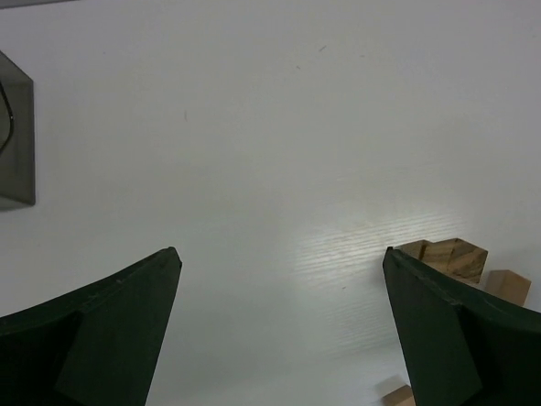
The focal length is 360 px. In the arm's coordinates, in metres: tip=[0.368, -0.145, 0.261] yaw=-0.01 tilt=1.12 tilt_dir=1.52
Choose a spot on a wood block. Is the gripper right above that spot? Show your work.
Wood block: pixel (505, 283)
Where the gripper would land: (270, 284)
Error right in the picture ≈ 0.252 m
Error up in the picture ≈ -0.002 m
Picture right, in the arm's axes = (cos(yaw), sin(yaw)) = (cos(-0.01), sin(-0.01)) = (1.000, -0.010)
Picture up, in the arm's axes = (-sin(yaw), cos(yaw)) = (0.010, 1.000)
Move = error right · picture right + error up · picture up = 0.252 · (1.000, -0.010) + (-0.002) · (0.010, 1.000) = (0.252, -0.005) m
New position = tip + move = (0.368, -0.145) + (0.252, -0.005) = (0.620, -0.150) m
Distance to move = √(0.252² + (-0.005)²) = 0.252 m
Lined up (within 0.02 m)? 0.252 ≥ 0.02, so no
